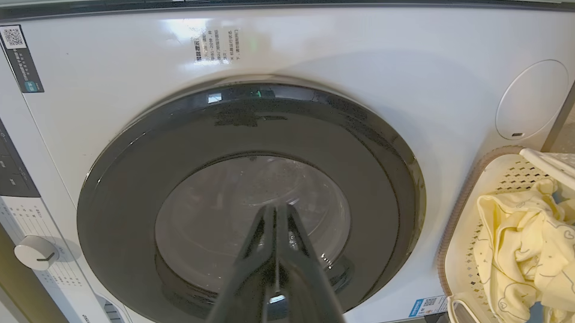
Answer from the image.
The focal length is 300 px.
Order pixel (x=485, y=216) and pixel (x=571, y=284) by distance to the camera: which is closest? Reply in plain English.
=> Between pixel (x=485, y=216) and pixel (x=571, y=284), the one that comes first in depth is pixel (x=571, y=284).
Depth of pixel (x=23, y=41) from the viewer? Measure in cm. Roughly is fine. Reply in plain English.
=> In this image, the depth of pixel (x=23, y=41) is roughly 26 centimetres.
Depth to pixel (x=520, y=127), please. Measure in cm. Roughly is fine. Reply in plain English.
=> The image puts pixel (x=520, y=127) at a depth of 41 centimetres.
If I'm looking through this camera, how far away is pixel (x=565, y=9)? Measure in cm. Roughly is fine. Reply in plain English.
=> From the viewpoint of this photo, pixel (x=565, y=9) is 34 centimetres away.
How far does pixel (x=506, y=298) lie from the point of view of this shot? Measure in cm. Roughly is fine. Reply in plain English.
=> Pixel (x=506, y=298) appears at a camera distance of 39 centimetres.
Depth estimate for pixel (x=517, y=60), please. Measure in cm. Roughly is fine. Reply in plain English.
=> From the lens, pixel (x=517, y=60) is about 36 centimetres away.
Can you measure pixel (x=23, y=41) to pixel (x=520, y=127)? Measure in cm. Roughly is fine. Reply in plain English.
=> The segment joining pixel (x=23, y=41) and pixel (x=520, y=127) has a length of 59 centimetres.
